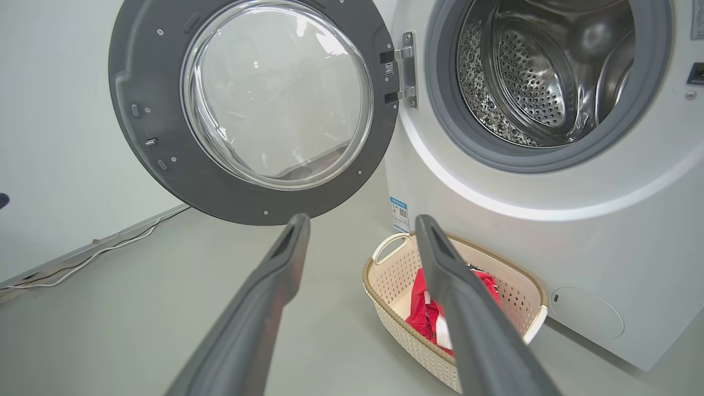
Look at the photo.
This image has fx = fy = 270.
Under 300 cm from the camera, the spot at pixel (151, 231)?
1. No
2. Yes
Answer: 2. Yes
